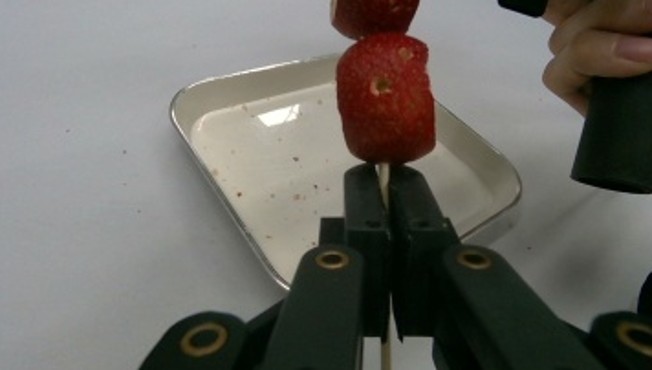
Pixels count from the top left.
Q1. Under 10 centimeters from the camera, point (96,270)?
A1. No

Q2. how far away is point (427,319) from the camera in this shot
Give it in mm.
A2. The depth is 76 millimeters.

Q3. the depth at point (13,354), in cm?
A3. Looks like 13.3 centimeters.

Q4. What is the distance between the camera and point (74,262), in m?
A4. That's 0.157 meters.

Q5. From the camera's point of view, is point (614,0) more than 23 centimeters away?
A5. No

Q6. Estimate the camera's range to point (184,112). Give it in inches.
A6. Point (184,112) sits about 8.3 inches away.

